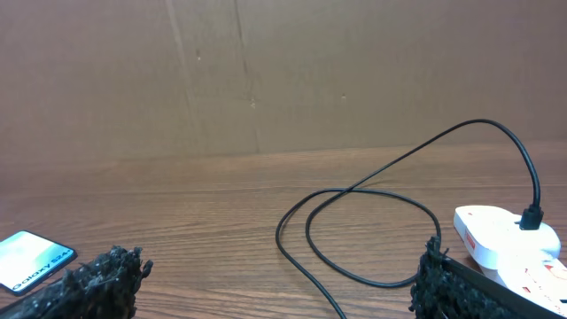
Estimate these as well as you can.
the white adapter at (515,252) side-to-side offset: right: 0.216 meters
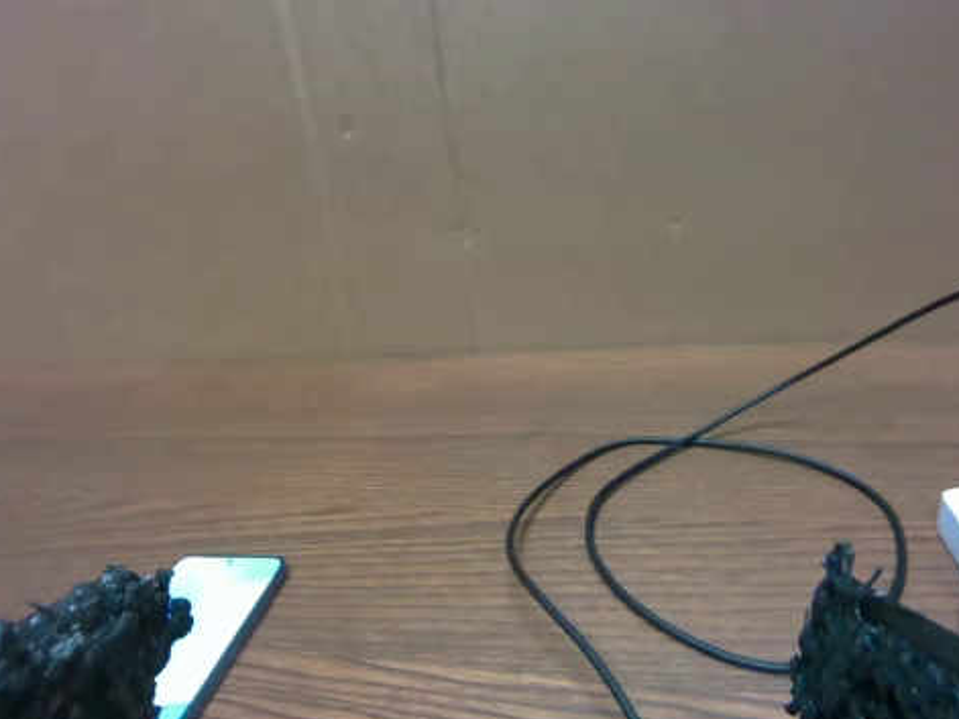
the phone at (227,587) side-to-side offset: left: 0.154 meters
